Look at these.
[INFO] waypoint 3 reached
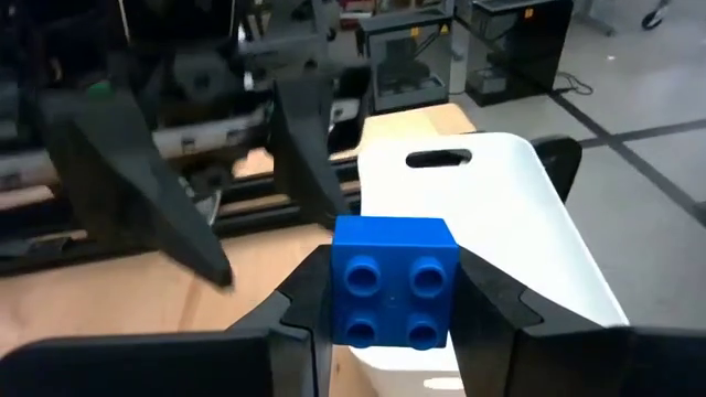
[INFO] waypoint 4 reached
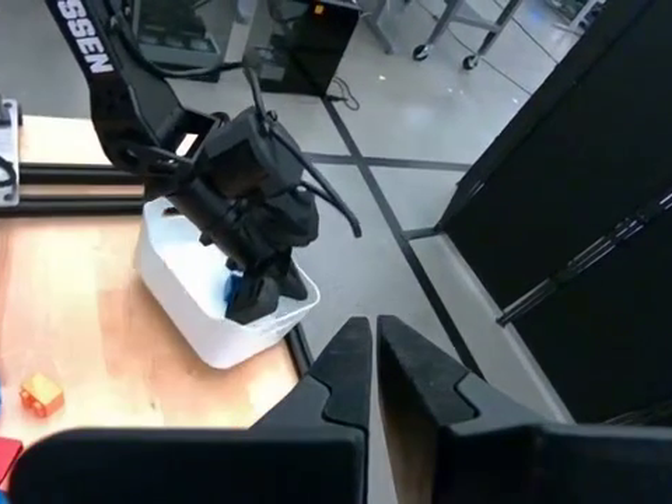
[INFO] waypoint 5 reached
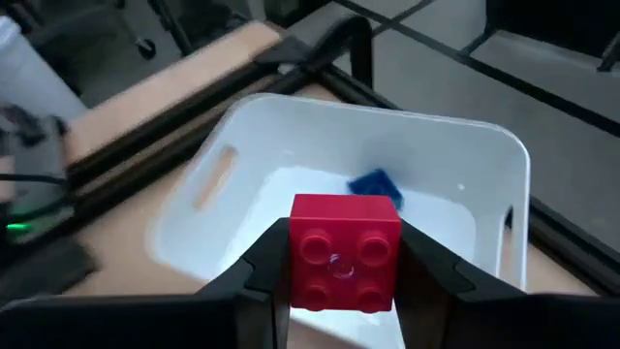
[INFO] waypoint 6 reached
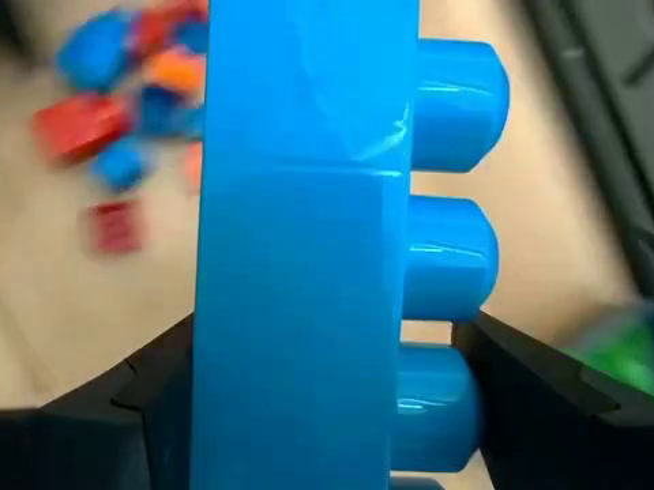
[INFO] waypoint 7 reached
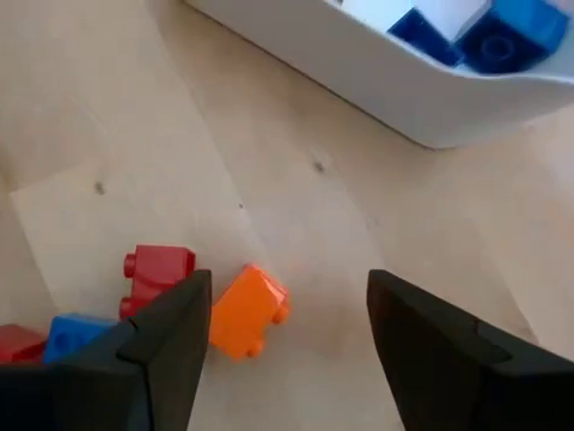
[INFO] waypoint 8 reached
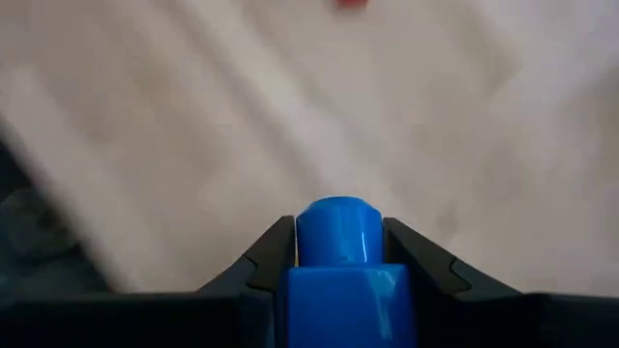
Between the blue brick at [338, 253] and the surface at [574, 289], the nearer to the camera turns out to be the blue brick at [338, 253].
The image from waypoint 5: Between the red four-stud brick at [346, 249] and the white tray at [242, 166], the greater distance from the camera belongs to the white tray.
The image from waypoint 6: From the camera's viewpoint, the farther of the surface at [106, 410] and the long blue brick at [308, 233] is the long blue brick at [308, 233].
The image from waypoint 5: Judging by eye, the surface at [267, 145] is 27 cm from the camera.
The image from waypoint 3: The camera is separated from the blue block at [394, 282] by 10 cm.
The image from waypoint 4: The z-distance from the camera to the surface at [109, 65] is 34 cm.
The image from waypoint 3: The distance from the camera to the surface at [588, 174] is 165 cm.
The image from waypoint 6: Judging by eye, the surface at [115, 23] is 29 cm from the camera.
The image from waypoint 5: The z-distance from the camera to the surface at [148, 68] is 193 cm.
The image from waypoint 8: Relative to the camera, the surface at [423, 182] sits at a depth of 29 cm.
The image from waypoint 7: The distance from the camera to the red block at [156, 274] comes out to 14 cm.
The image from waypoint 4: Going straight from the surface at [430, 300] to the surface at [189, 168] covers 179 cm.
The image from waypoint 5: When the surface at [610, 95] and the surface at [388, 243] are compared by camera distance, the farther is the surface at [610, 95].
